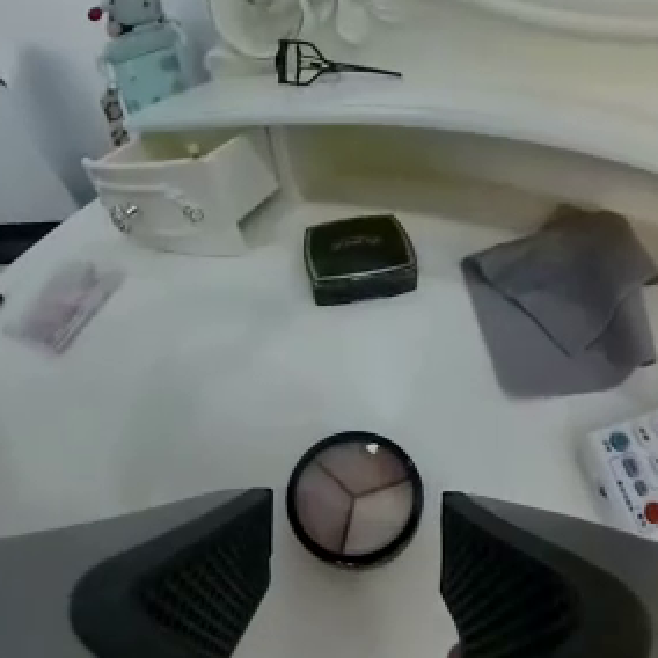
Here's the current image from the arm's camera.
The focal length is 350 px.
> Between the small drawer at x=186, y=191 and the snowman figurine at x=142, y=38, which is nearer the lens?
the small drawer
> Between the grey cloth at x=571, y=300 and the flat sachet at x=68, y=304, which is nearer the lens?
the grey cloth
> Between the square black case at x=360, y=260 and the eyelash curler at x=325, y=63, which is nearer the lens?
the square black case
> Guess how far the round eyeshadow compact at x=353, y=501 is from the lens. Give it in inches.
4.6 inches
